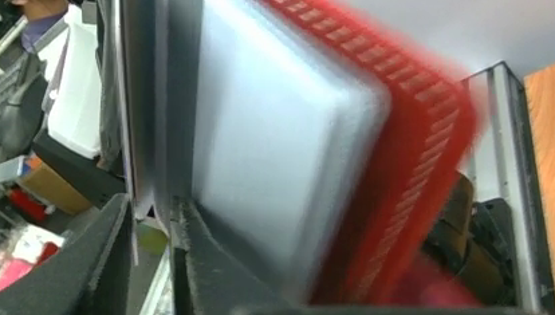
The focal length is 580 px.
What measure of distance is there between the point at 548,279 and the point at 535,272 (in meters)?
0.011

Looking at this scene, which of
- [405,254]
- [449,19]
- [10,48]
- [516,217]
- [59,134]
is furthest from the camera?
[10,48]

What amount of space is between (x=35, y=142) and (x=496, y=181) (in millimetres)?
442

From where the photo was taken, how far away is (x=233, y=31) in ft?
0.323

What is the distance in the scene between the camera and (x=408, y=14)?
0.697 meters

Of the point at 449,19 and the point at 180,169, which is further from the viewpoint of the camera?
the point at 449,19

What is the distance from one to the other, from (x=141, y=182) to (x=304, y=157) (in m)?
0.065

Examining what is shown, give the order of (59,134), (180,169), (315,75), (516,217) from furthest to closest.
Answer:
(516,217) → (59,134) → (180,169) → (315,75)

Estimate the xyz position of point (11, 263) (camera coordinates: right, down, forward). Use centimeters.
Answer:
(-158.8, 63.9, 325.9)

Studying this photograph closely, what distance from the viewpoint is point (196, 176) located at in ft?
0.432

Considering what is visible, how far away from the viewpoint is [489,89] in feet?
2.311

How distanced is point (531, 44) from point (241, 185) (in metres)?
0.659

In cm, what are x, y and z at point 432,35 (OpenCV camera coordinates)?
(17.7, -14.4, 71.0)

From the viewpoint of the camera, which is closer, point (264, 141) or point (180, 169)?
point (264, 141)

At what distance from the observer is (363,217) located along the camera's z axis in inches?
4.02

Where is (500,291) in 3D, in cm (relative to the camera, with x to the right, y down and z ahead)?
(17.4, 10.6, 50.1)

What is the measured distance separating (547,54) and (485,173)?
0.177 metres

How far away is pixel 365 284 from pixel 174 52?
0.192 feet

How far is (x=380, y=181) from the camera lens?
0.316ft

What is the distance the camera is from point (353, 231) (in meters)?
0.105

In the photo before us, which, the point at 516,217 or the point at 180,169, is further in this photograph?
the point at 516,217

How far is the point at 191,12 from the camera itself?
0.108m

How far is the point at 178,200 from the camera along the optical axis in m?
0.137
